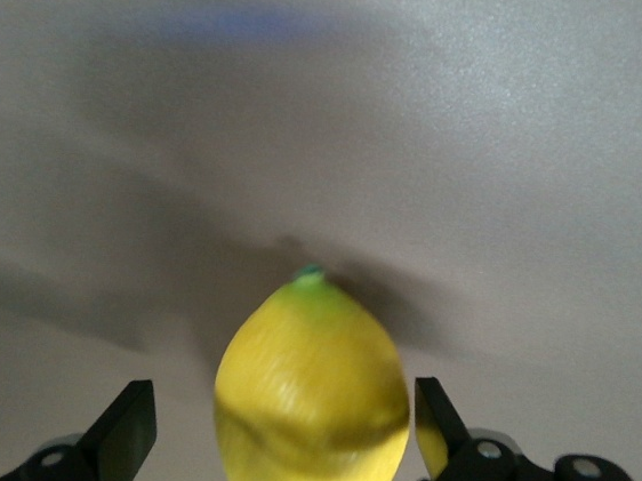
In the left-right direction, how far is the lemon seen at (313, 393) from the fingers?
Right 10 millimetres.
